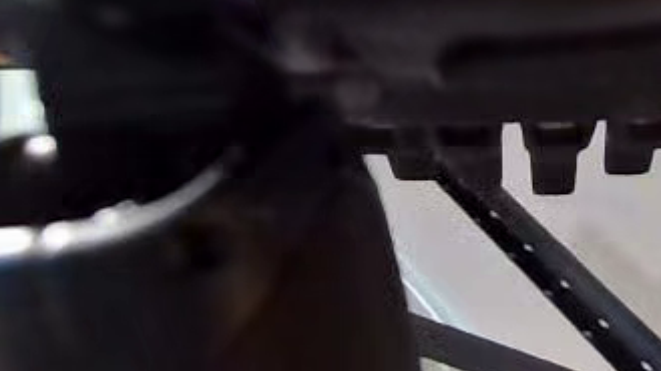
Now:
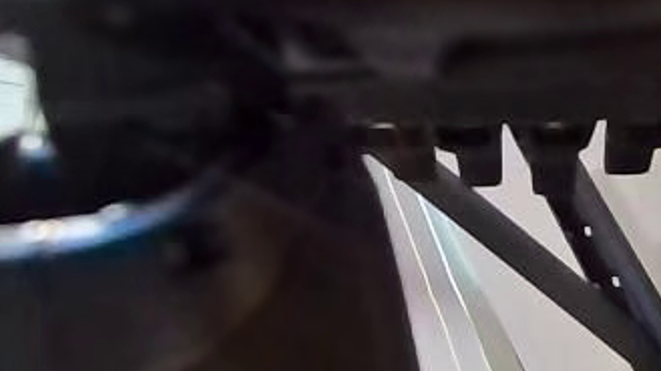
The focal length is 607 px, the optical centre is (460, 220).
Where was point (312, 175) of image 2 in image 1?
on the gripper
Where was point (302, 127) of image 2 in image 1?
on the gripper
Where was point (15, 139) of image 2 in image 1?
on the gripper
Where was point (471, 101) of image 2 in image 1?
on the gripper
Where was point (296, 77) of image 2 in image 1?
on the gripper
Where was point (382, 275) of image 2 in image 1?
on the gripper
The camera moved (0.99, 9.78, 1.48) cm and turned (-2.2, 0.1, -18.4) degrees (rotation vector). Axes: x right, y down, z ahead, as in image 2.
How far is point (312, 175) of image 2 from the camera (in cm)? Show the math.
In image 1: it moves with the camera, so can't triangulate
Depth ≈ 6.2 cm
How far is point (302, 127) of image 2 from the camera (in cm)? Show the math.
In image 1: it moves with the camera, so can't triangulate
Depth ≈ 6.2 cm
